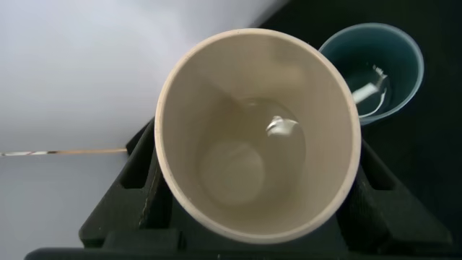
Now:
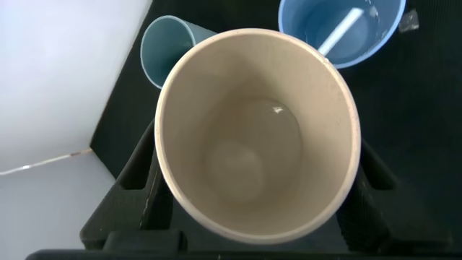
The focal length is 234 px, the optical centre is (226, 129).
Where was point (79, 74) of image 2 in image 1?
[169, 60]
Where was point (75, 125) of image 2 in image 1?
[128, 117]
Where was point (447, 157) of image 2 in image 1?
out of view
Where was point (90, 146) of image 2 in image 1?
[126, 145]
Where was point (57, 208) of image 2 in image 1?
[77, 217]
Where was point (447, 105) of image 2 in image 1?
out of view
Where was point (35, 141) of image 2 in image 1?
[79, 123]
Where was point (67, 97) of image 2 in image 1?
[142, 82]
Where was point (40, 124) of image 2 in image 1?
[97, 105]
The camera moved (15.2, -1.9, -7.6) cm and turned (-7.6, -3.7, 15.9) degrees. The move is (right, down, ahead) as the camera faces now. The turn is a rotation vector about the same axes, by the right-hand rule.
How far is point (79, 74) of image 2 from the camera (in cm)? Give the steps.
Same point in image 1: (169, 60)
Lens distortion: small
Without the rotation = (169, 60) rotated by (7.6, 3.7, -15.9) degrees = (161, 44)
Shift in x = 161 - 79 = 82 px
Pixels from centre = 161 - 226 = -65 px
Depth = (focal length * move right - pixels from centre * move ahead) / shift = (234 * 15.2 - (-65) * (-7.6)) / 82 = (3556.8 - 494) / 82 = 3062.8 / 82 = 37.4 cm
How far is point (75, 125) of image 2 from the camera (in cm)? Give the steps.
Same point in image 1: (128, 117)
Lens distortion: small
Without the rotation = (128, 117) rotated by (7.6, 3.7, -15.9) degrees = (141, 112)
Shift in x = 141 - 75 = 66 px
Pixels from centre = 141 - 226 = -85 px
Depth = (focal length * move right - pixels from centre * move ahead) / shift = (234 * 15.2 - (-85) * (-7.6)) / 66 = (3556.8 - 646) / 66 = 2910.8 / 66 = 44.1 cm
